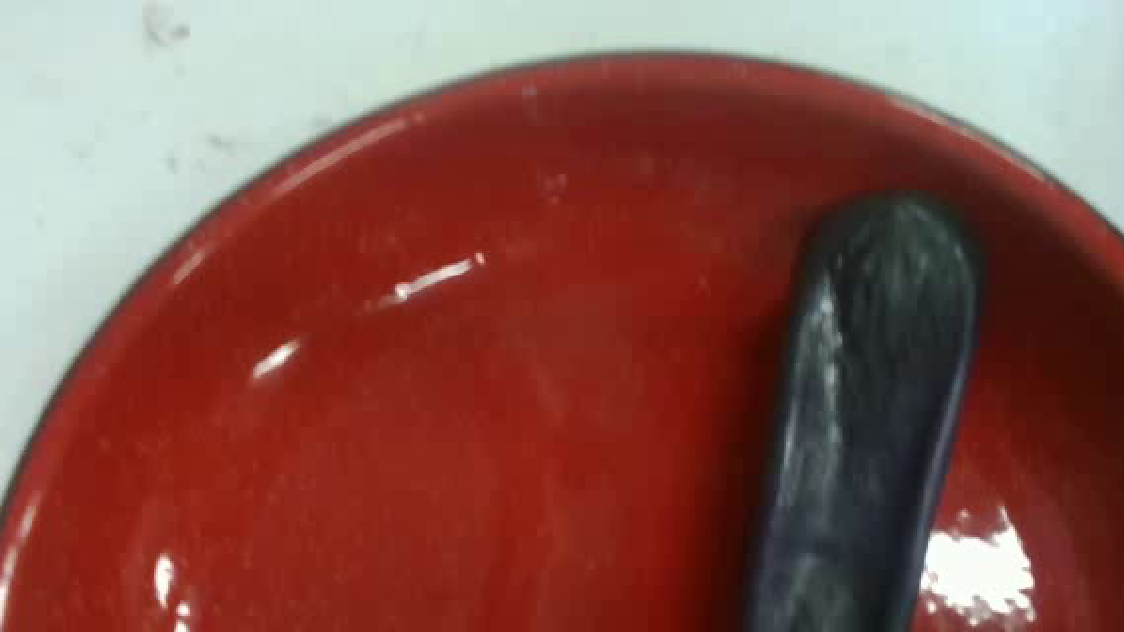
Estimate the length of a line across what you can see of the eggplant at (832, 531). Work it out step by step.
Real span ≈ 3.0 cm
Edges: (760, 517), (925, 550)
Apparent span = √((925 - 760)² + (550 - 517)²) = 168 px
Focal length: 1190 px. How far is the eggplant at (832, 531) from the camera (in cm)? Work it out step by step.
Depth = focal length × real span / apparent span = 1190 × 3.0 / 168 = 21.2 cm
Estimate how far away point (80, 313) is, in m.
0.291
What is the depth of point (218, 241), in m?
0.251
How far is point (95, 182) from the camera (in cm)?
30.6
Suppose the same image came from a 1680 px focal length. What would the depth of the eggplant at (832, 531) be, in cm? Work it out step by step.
Depth = focal length × real span / apparent span = 1680 × 3.0 / 168 = 30.0 cm
